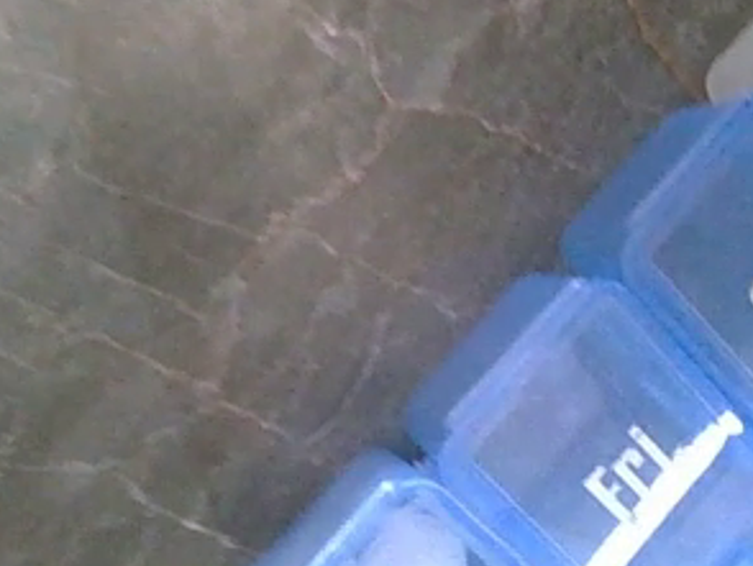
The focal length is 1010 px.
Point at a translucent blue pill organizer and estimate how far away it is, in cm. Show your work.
Position in the image: (567, 423)
Endpoints: (516, 552), (703, 374)
Apparent span = sqrt((703 - 516)^2 + (552 - 374)^2) = 258 px
True span ≈ 2.8 cm
Depth = focal length * true span / apparent span = 1010 * 2.8 / 258 = 11.0 cm
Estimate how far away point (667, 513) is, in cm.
11.0
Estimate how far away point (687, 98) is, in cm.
13.1
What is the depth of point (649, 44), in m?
0.129
